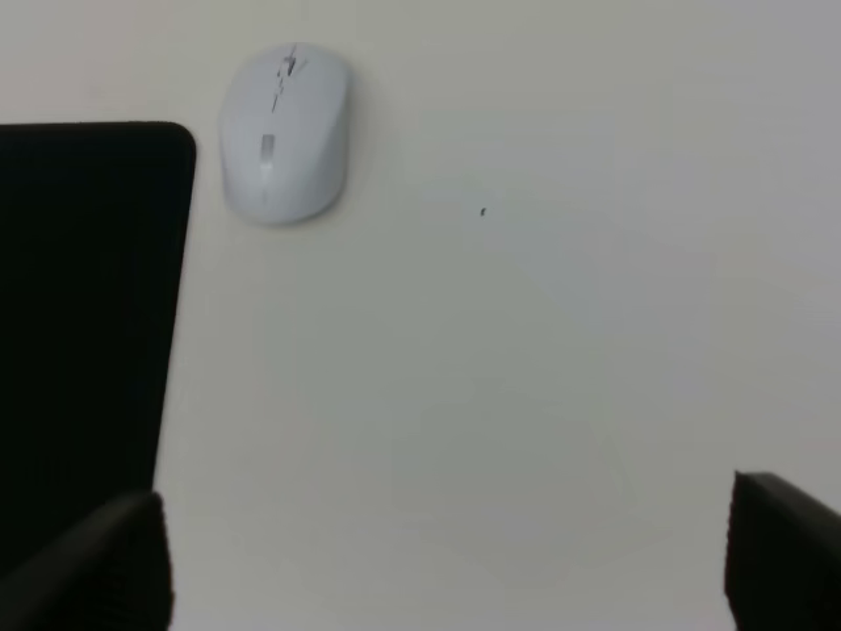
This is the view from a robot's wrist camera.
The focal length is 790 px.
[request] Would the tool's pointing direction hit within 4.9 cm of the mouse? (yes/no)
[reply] No
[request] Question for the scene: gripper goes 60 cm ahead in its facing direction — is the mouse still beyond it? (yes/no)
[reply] No
